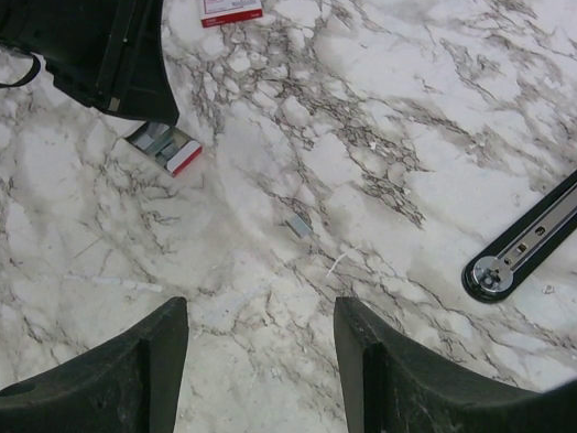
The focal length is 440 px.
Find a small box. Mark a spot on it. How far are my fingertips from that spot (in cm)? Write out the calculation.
Where the fingertips would meet: at (260, 304), depth: about 14.9 cm
Small box: at (228, 7), depth: about 47.7 cm
Ahead = object depth - fingertip depth = 47.7 - 14.9 = 32.8 cm
Right of the fingertips: about -5.1 cm
Down from the fingertips: about -28.8 cm
Total distance = sqrt(ahead^2 + right^2 + down^2) = sqrt(32.8^2 + (-5.1)^2 + (-28.8)^2) = 43.9 cm
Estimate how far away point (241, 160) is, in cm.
40.0
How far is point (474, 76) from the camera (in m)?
0.41
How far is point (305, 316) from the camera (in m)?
0.33
